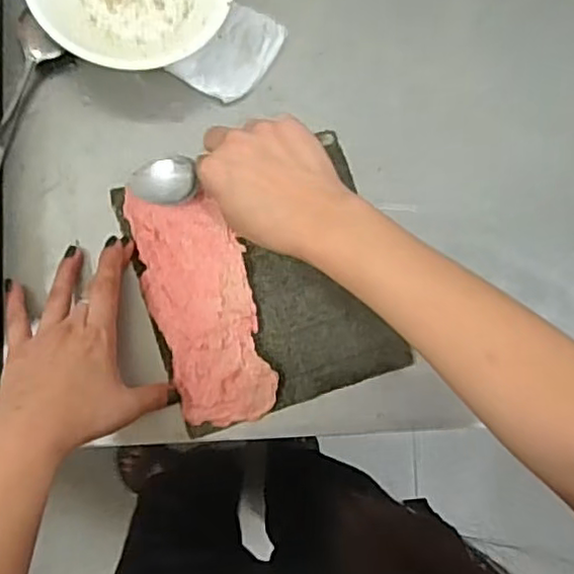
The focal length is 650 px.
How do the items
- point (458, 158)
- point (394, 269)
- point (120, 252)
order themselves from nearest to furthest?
1. point (394, 269)
2. point (120, 252)
3. point (458, 158)

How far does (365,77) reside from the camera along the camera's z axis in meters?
0.531

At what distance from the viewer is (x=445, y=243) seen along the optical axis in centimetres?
51.8

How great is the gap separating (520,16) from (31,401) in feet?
1.587

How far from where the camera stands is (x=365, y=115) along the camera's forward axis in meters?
0.524

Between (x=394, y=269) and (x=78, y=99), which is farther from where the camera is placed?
(x=78, y=99)

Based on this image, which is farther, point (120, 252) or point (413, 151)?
point (413, 151)

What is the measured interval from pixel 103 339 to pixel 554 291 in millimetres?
348

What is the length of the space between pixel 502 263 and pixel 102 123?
12.97 inches

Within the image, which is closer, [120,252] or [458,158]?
[120,252]

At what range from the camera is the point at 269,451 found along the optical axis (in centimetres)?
122.4

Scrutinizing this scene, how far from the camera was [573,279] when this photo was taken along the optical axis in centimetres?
51.6

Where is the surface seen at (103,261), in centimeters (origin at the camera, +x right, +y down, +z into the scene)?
(-12.8, -1.6, 46.2)

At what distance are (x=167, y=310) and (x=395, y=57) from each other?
0.899 ft

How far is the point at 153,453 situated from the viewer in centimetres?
115.0

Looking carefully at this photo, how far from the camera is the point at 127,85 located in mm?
514

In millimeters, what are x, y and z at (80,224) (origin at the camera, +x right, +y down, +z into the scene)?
(-153, -45, 494)

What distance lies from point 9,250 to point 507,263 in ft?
1.255

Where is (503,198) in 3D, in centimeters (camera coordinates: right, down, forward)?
(17.4, -6.9, 51.8)

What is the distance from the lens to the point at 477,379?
339 mm

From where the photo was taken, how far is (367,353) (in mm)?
493

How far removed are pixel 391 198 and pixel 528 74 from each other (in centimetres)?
15.9

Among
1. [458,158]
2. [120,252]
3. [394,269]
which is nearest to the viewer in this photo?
[394,269]
